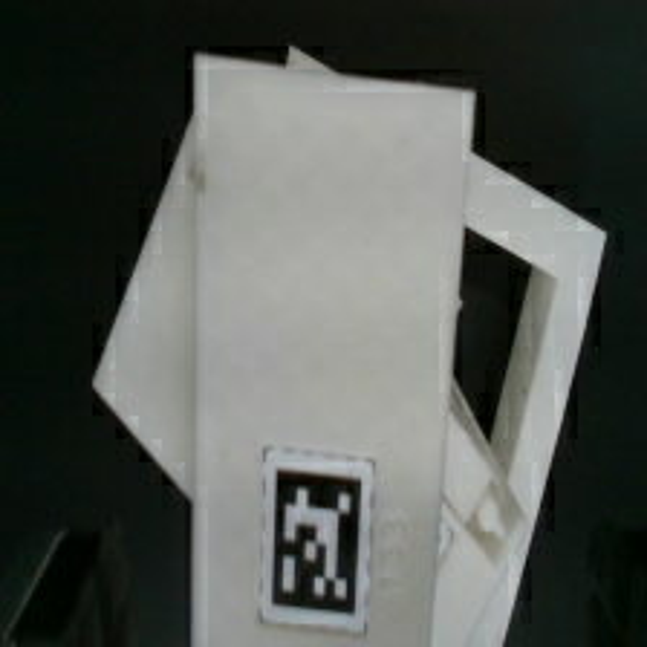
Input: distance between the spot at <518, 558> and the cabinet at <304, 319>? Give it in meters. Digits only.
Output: 0.21
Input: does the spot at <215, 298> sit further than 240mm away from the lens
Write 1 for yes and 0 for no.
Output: 0
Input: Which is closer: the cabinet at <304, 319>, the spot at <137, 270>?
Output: cabinet at <304, 319>
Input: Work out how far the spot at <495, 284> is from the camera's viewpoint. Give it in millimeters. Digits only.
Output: 269
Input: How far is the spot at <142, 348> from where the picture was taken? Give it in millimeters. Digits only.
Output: 132
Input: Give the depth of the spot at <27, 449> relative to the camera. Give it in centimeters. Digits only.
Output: 28
